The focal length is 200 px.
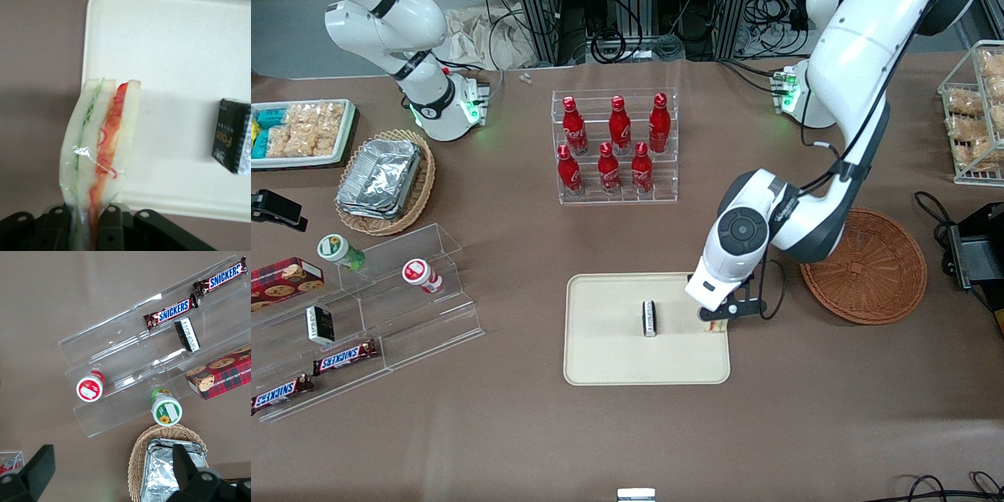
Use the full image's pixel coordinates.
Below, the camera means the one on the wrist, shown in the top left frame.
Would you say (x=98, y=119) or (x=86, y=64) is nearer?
(x=98, y=119)

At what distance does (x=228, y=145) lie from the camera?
0.733ft

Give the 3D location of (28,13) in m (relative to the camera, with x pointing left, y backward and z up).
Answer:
(0.114, -0.232, 0.130)

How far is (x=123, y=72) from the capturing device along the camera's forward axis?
245mm

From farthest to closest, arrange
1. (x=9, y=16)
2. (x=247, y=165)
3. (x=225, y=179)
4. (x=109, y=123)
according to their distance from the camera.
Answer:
1. (x=225, y=179)
2. (x=9, y=16)
3. (x=247, y=165)
4. (x=109, y=123)

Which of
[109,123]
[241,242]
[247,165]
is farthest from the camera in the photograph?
[241,242]

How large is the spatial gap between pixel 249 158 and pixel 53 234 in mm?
198

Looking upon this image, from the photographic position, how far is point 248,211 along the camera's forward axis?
28.5 cm

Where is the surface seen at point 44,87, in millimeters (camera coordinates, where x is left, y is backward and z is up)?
(102, -251, 48)

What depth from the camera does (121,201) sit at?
281mm

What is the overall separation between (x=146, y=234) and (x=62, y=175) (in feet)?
0.217

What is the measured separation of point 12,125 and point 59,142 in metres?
0.066

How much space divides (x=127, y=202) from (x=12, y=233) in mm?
204

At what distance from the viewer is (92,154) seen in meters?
0.137

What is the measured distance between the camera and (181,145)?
0.869 ft

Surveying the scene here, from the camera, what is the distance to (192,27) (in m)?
0.235

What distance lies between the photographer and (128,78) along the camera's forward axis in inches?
9.71

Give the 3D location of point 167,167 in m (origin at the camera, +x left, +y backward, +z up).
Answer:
(-0.056, -0.272, -0.057)

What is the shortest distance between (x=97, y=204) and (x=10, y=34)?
22.8cm

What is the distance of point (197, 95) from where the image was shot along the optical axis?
0.252 metres

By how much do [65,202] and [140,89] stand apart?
164 millimetres

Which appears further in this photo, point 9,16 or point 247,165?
point 9,16

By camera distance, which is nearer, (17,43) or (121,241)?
(121,241)
